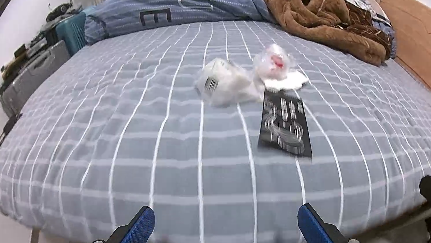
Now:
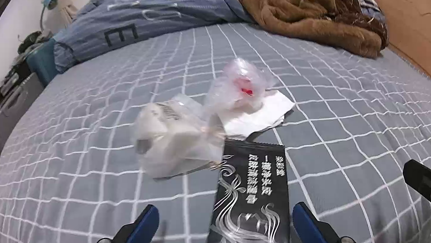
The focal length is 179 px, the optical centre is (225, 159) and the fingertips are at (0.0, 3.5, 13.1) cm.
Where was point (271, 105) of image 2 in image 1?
[293, 78]
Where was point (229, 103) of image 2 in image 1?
[267, 69]
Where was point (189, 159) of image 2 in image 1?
[243, 93]
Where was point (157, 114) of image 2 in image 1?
[224, 64]
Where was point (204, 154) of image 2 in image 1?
[252, 93]
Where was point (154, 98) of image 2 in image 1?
[204, 63]
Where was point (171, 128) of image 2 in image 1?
[234, 73]
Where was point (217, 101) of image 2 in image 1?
[260, 66]
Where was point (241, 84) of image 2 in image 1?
[275, 59]
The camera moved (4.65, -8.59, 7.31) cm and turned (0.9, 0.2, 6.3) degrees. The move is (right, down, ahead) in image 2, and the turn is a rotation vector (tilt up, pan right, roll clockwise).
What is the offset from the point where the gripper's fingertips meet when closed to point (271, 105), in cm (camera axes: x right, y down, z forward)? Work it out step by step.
Match in image 1: (293, 78)
Lens distortion: too large to triangulate
Depth by eye ≈ 20.3 cm
Right of the camera ≈ 5.6 cm
Down from the camera ≈ -6.4 cm
Offset = (right, down, depth) - fingertips = (5.6, -6.4, 20.3) - (0.0, 3.5, 13.1) = (5.6, -9.9, 7.2) cm
Would the fingertips close on that exact spot? no
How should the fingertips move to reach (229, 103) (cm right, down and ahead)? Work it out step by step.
Match in image 1: (267, 69)
Lens distortion: too large to triangulate
Depth by eye ≈ 18.1 cm
Right of the camera = (x - centre x) * depth / focal length = (229 - 225) * 18.1 / 179 = 0.4 cm
Down from the camera = (y - centre y) * depth / focal length = (103 - 159) * 18.1 / 179 = -5.7 cm
Offset = (right, down, depth) - fingertips = (0.4, -5.7, 18.1) - (0.0, 3.5, 13.1) = (0.4, -9.2, 5.0) cm
Would the fingertips close on that exact spot? no
